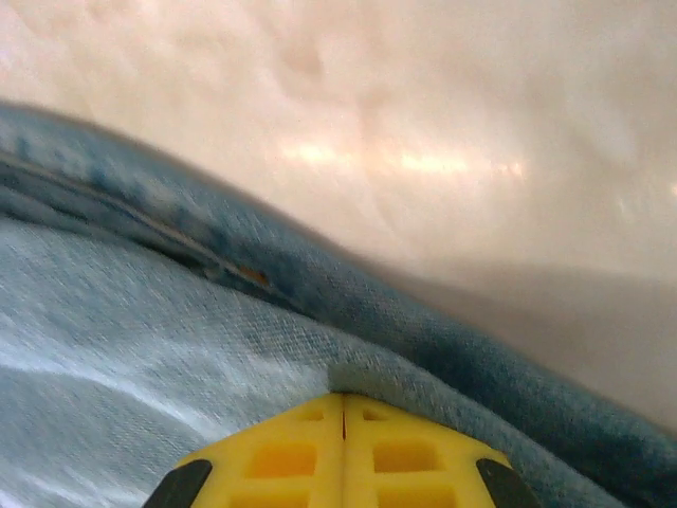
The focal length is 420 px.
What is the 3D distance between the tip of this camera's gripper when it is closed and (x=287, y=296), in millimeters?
35

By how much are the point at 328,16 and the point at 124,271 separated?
7.9 cm

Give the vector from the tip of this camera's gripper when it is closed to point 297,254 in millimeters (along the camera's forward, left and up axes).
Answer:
(20, 12, 36)

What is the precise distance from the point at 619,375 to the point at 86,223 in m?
0.151

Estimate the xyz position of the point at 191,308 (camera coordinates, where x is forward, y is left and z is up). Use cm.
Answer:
(9.7, 3.4, -1.2)

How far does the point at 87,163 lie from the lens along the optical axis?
13.5 cm

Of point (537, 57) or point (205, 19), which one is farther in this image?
point (205, 19)

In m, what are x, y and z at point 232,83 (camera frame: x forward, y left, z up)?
(0.115, 0.030, 0.049)

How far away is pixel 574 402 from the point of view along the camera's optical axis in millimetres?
91

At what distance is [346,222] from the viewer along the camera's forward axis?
0.111 meters

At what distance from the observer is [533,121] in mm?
85

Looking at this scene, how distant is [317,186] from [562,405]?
78mm

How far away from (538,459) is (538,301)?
0.110 feet

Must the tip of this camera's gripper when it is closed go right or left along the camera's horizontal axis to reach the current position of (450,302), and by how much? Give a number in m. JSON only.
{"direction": "right", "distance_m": 0.027}

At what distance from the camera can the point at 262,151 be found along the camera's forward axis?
0.384 ft

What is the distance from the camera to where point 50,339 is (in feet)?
0.363

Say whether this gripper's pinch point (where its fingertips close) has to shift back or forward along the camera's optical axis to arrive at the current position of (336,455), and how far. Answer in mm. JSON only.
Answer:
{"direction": "back", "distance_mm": 29}

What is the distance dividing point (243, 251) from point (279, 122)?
1.44 inches

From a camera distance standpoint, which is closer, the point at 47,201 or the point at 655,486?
the point at 655,486

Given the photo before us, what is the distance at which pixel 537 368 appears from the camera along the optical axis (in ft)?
0.314

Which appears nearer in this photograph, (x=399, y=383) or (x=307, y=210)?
(x=399, y=383)

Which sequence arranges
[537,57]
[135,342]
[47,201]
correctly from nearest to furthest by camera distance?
1. [537,57]
2. [135,342]
3. [47,201]

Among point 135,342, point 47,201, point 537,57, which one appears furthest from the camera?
point 47,201

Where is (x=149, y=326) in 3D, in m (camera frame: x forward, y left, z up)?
(0.101, 0.046, -0.017)

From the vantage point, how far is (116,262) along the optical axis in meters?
0.102

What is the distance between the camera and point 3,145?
0.485 feet

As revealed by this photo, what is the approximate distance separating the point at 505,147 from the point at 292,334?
0.061 m
